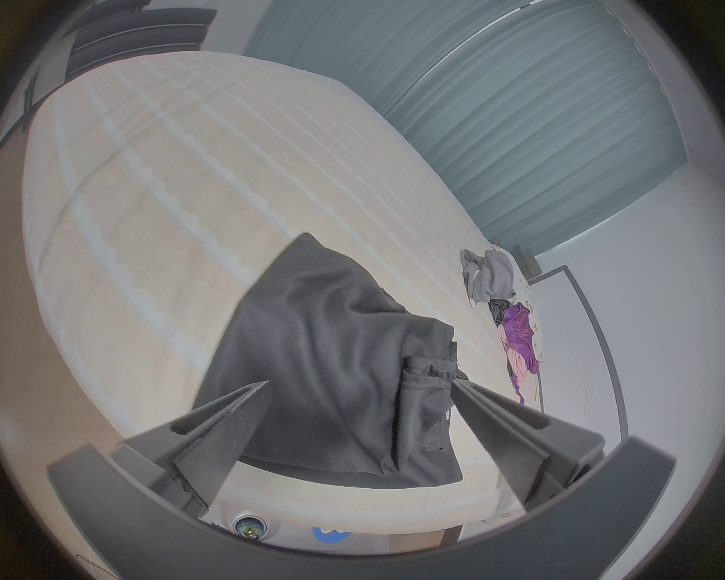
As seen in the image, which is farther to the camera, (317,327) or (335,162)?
(335,162)

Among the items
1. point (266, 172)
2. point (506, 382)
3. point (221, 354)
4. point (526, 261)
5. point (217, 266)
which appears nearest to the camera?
point (221, 354)

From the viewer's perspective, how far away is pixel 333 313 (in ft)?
0.612

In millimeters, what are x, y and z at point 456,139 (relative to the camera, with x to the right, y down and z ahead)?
(684, -1087, 1108)

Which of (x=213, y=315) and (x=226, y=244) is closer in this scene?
(x=213, y=315)

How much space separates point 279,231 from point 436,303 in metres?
0.290

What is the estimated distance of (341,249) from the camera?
250 mm

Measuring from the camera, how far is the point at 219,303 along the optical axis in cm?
13.6

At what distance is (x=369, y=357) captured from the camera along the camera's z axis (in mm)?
193

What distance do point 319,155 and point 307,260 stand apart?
249 millimetres

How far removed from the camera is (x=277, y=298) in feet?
0.526

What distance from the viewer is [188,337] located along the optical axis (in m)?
0.112

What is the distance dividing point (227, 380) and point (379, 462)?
6.13 inches

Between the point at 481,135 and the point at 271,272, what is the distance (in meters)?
1.655

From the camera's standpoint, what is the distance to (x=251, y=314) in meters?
0.143

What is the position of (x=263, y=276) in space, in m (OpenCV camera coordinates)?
(-0.089, -0.012, 0.166)

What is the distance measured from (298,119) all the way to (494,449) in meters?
0.534

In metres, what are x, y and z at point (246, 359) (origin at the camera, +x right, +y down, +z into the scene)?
(-0.084, 0.051, 0.125)

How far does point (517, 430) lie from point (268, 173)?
31.8cm

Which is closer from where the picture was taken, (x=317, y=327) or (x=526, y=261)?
(x=317, y=327)

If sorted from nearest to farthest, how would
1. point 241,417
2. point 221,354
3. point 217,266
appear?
point 241,417, point 221,354, point 217,266

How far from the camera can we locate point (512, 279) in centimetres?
53.1

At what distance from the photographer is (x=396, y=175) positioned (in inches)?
20.28
